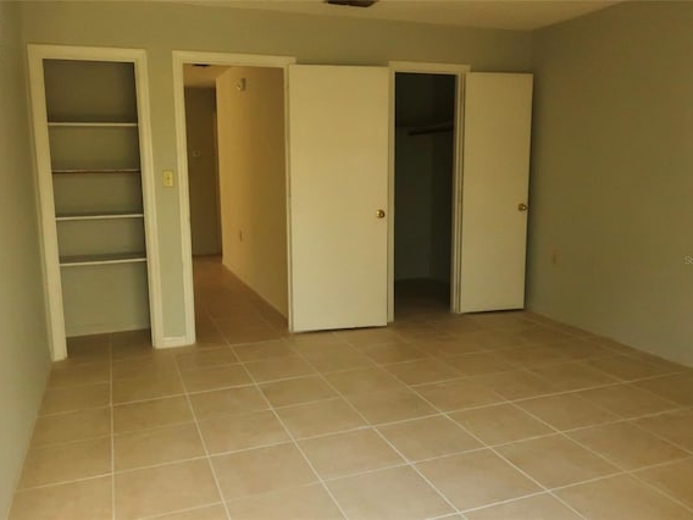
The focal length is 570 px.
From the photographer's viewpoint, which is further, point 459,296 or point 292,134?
point 459,296

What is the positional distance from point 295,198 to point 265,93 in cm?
128

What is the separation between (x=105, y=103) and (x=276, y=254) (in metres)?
1.82

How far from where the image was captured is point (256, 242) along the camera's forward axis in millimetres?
5702

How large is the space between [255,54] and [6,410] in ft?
9.38

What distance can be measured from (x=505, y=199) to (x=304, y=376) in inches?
95.5

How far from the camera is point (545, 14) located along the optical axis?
4.22 metres

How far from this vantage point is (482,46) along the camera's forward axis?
467cm

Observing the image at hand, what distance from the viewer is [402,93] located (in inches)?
249

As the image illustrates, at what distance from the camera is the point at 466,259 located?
4844mm

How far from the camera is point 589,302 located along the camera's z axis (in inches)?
172

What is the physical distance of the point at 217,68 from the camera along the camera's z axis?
6.22 meters

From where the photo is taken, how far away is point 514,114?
15.6 feet

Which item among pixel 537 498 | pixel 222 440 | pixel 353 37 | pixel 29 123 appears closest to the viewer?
pixel 537 498

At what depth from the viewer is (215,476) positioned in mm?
2347

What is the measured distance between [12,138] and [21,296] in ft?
2.67

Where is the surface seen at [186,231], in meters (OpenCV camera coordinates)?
(-1.15, -0.21, 4.06)

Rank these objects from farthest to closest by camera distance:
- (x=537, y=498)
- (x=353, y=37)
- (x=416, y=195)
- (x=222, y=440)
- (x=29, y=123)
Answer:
(x=416, y=195) → (x=353, y=37) → (x=29, y=123) → (x=222, y=440) → (x=537, y=498)

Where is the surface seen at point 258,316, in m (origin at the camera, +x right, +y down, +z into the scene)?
(-0.77, 0.49, 4.93)

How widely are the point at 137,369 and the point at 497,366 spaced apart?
91.1 inches

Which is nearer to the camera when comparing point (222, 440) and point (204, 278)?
point (222, 440)

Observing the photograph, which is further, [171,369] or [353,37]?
[353,37]

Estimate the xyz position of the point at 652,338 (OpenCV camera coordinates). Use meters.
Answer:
(2.07, 0.53, 3.88)
